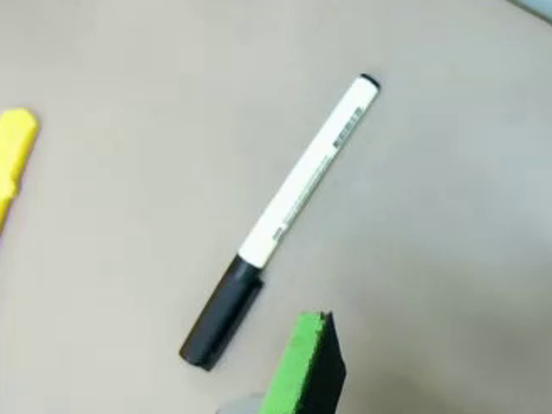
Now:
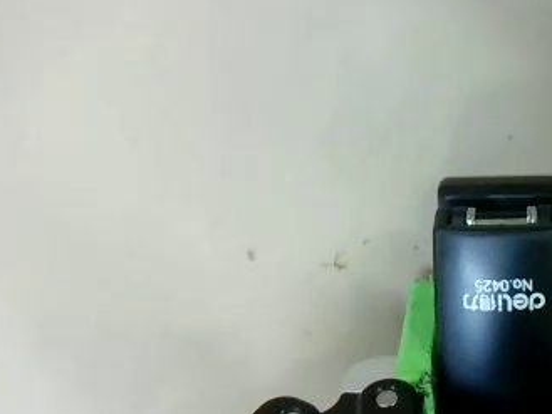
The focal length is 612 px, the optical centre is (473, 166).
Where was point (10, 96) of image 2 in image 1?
hidden
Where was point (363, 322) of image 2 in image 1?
out of view
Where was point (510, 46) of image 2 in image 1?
out of view
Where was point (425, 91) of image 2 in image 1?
out of view
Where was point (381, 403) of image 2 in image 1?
on the gripper
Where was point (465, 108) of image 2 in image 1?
out of view
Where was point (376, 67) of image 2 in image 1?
out of view
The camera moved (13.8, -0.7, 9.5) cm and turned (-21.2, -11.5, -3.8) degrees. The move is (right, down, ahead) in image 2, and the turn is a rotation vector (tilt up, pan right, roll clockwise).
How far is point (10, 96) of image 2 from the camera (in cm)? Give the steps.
In image 1: hidden, so can't triangulate
Estimated depth ≈ 15.6 cm
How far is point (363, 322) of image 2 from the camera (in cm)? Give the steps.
In image 1: out of view, so can't triangulate
Estimated depth ≈ 16.3 cm
